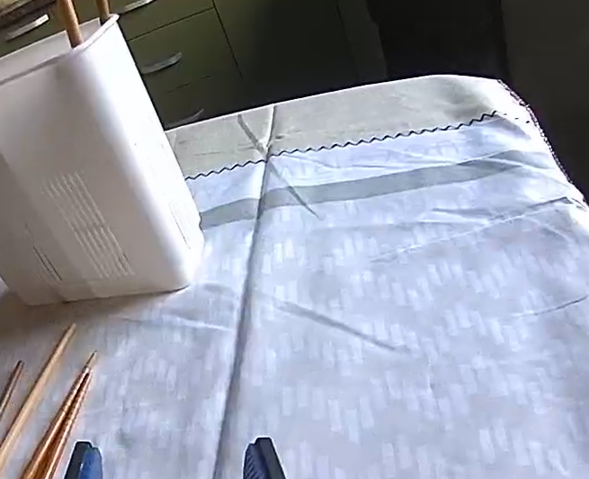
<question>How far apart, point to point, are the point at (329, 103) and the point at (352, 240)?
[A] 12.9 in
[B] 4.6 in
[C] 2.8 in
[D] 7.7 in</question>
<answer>D</answer>
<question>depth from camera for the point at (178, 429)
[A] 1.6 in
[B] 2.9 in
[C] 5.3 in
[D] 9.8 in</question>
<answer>D</answer>
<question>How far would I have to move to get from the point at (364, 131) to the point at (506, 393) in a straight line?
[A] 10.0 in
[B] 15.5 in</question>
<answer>A</answer>
